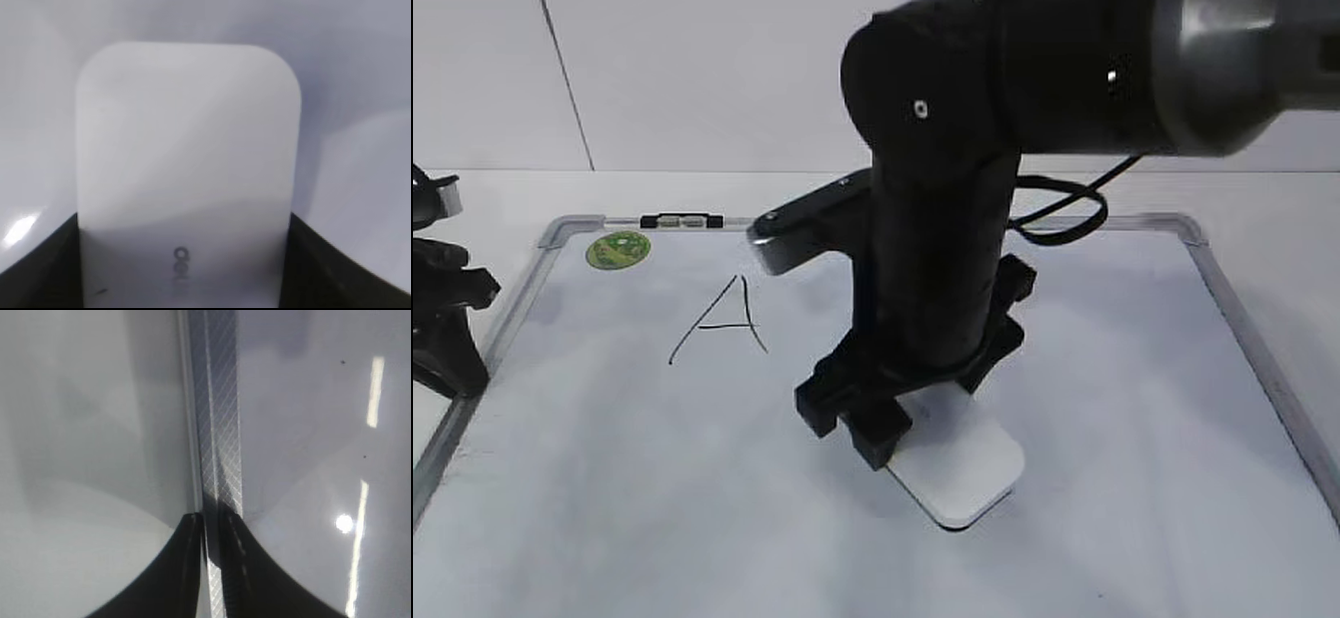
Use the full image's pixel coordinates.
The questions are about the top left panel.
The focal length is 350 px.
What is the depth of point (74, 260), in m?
0.099
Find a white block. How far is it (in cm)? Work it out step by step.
Position in the image: (186, 186)
Endpoints: (78, 192), (292, 192)
Apparent size = 292 - 78 = 214 px
Actual size ≈ 6.2 cm
Depth = focal length × actual size / apparent size = 350 × 6.2 / 214 = 10.1 cm
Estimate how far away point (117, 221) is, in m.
0.103
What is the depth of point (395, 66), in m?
0.167
